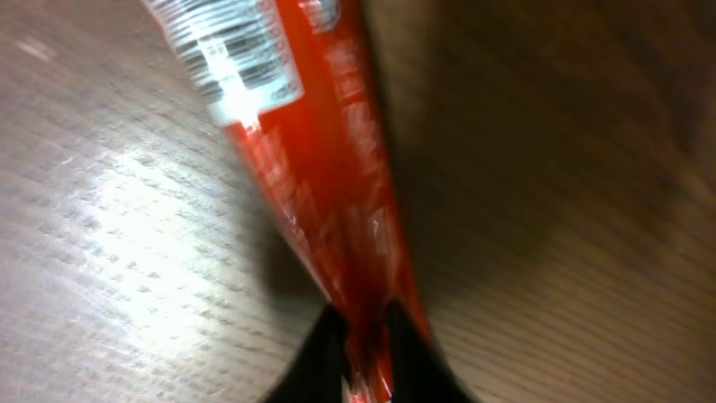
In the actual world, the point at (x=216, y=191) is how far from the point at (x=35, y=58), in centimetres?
4.1 centimetres
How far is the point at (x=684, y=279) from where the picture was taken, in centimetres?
11.2 centimetres
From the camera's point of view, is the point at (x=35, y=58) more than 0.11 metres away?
no
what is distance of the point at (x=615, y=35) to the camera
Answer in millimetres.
83 millimetres
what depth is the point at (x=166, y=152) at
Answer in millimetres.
78 millimetres
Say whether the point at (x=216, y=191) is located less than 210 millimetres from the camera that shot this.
yes
